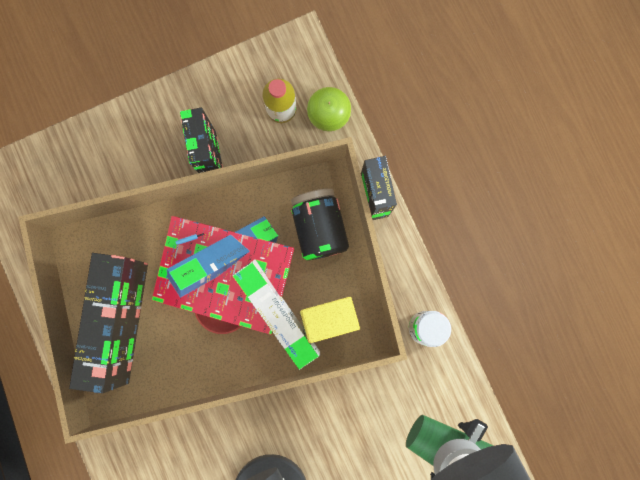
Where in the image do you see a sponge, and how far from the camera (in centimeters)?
(329, 320), 130.7 centimeters

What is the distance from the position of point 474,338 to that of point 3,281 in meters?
1.452

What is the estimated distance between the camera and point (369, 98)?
2.361 m

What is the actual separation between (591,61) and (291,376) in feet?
5.113

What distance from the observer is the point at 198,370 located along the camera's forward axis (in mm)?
1405

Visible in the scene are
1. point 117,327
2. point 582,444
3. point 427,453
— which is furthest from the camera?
point 582,444

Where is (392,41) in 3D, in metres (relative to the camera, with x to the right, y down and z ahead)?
(0.229, -0.627, 2.378)

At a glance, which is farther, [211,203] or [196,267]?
[211,203]

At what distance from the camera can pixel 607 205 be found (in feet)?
7.637

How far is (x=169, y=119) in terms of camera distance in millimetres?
1454

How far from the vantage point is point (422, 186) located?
233.4cm

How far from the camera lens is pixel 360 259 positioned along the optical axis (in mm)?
1424

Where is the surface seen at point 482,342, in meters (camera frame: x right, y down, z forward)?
(0.494, 0.312, 2.289)

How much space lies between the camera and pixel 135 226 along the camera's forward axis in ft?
4.695

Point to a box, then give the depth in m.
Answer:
(200, 140), 1.272 m

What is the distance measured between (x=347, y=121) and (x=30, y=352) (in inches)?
54.93

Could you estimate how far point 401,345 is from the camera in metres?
1.293

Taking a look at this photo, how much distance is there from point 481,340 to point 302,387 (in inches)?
40.49

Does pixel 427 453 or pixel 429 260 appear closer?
pixel 427 453
